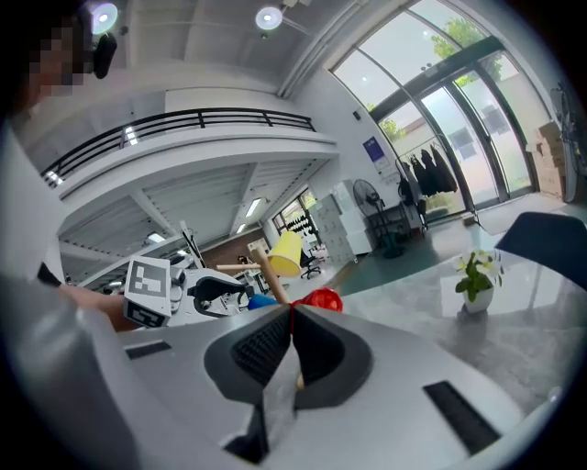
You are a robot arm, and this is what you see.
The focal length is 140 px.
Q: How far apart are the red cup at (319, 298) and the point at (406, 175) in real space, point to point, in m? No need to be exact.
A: 2.92 m
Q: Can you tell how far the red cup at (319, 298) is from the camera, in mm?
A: 169 mm
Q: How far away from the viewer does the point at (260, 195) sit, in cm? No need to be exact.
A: 409 cm
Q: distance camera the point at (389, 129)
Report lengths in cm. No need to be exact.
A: 210 cm
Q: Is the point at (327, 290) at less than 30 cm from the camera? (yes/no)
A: yes
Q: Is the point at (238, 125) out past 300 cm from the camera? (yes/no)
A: no
